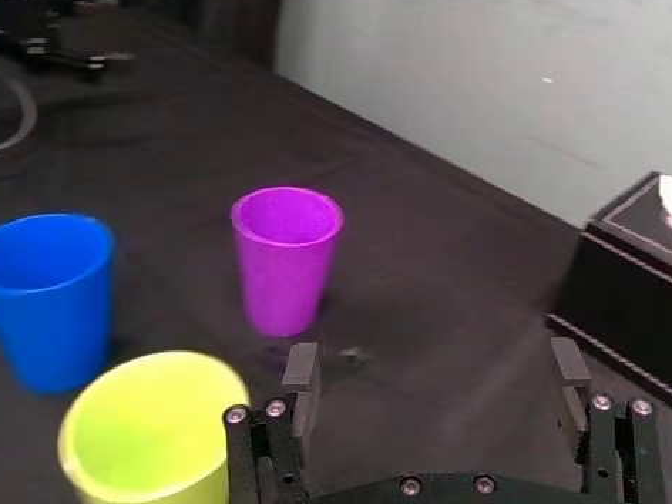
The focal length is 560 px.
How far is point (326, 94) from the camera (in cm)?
110.7
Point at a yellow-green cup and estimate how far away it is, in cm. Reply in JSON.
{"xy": [143, 443], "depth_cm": 23.5}
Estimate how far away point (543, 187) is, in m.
0.842
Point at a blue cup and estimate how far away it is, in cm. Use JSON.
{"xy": [39, 272], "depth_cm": 30.9}
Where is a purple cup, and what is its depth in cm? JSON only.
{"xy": [285, 227], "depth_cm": 37.4}
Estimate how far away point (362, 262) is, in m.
0.440
